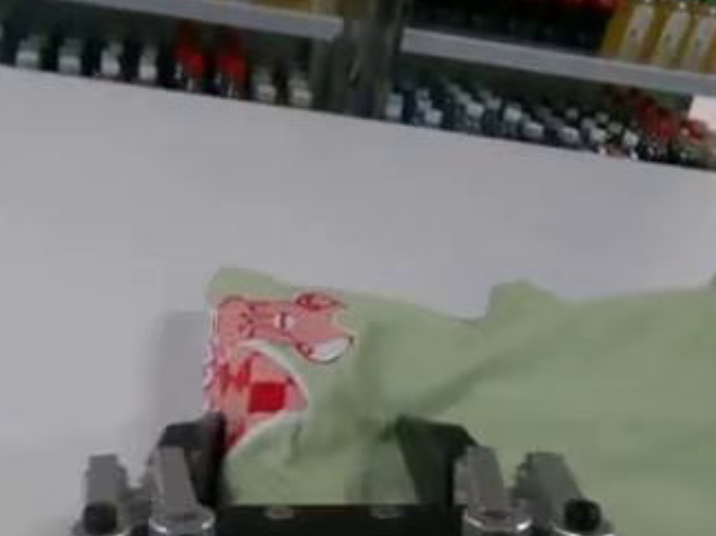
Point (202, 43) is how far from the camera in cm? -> 140.8 cm.
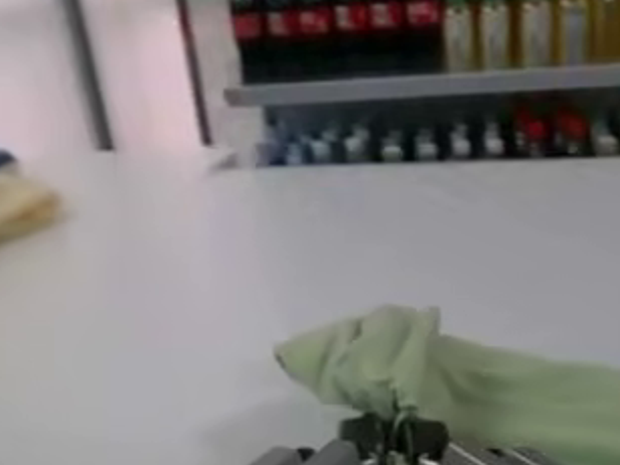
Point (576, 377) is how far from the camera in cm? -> 26.4 cm.
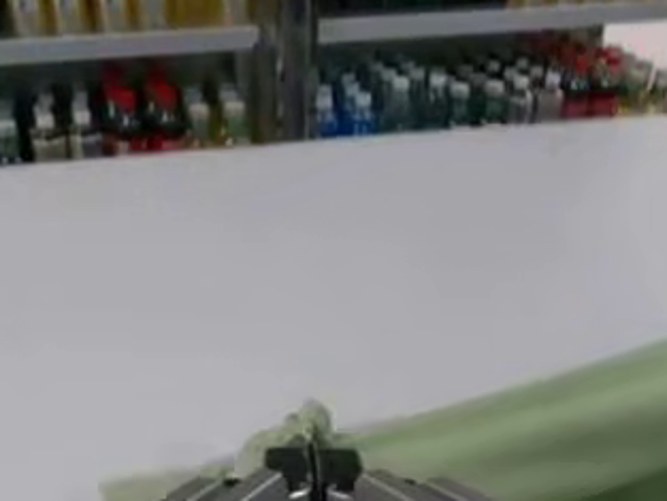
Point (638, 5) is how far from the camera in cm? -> 153.8 cm.
